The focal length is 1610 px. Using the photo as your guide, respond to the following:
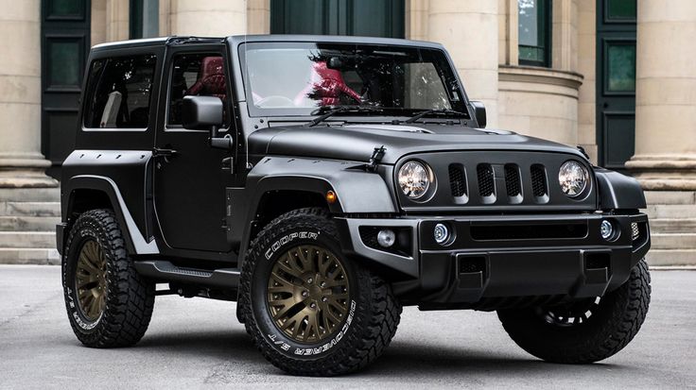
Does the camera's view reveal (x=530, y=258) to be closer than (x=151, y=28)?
Yes

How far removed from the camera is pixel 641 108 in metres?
23.3

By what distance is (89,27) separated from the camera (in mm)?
26234

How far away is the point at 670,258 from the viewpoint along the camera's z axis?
20859 mm

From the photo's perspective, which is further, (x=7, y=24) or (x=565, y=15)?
(x=565, y=15)

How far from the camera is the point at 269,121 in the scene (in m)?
9.49

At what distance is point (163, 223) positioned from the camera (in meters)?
10.3

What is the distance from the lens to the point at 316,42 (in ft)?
32.7

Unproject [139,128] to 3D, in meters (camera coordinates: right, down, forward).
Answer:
(-1.37, -0.43, 10.58)

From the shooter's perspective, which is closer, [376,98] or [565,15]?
[376,98]

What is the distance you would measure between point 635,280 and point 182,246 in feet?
9.19

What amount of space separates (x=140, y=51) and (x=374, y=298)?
3220mm

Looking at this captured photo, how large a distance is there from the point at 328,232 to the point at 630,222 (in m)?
1.76

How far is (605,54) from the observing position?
28.3 meters

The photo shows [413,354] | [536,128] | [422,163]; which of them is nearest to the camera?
[422,163]

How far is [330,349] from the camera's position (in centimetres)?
845

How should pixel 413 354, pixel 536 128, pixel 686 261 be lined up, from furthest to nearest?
pixel 536 128
pixel 686 261
pixel 413 354

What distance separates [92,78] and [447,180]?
146 inches

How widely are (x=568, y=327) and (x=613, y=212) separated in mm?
881

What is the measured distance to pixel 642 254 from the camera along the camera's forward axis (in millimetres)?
9117

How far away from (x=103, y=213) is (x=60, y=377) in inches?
76.4

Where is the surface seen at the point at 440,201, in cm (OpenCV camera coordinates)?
(48, 3, 840)

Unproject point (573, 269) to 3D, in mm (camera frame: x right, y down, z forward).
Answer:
(1207, 400, 8633)
